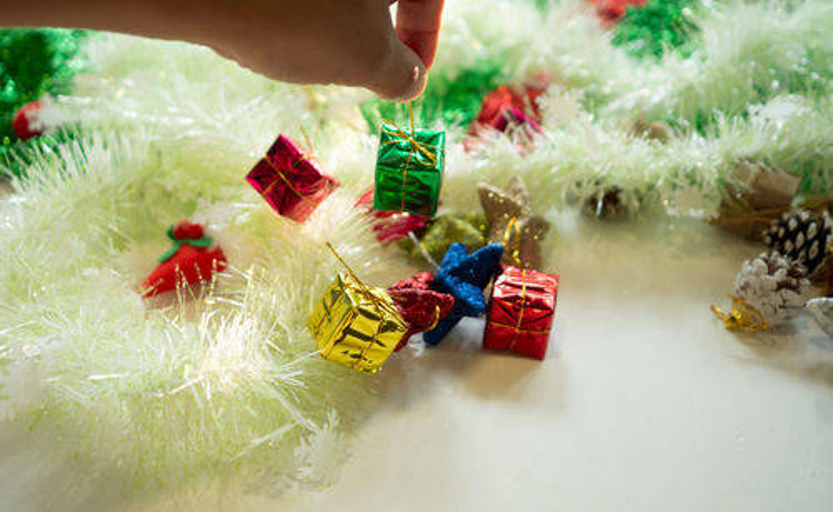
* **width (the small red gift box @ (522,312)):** 28 mm
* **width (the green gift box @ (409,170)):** 23 mm
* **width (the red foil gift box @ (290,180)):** 26 mm
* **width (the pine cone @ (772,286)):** 26 mm
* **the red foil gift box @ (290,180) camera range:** 350 mm
